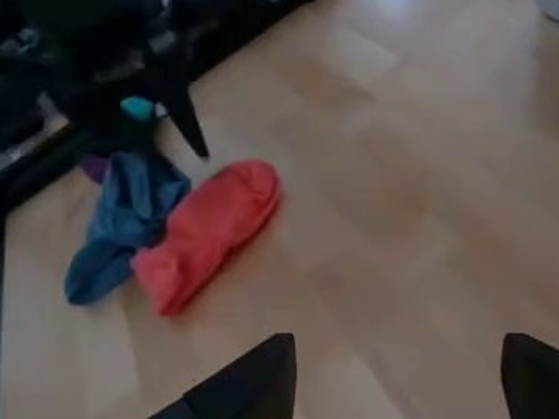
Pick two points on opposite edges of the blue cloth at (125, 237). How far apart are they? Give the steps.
Actual size ~ 12.2 cm
Edge pixels: (103, 298), (156, 156)
Size in the image = sqrt((156 - 103)**2 + (298 - 156)**2) = 152 px
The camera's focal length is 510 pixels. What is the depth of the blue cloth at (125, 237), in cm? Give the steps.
Depth = focal length * actual size / size in the image = 510 * 12.2 / 152 = 40.9 cm
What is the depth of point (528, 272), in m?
0.269
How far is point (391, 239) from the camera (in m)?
0.322
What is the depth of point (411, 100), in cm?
40.4
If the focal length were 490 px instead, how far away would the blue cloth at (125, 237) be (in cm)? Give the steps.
Depth = focal length * actual size / size in the image = 490 * 12.2 / 152 = 39.3 cm
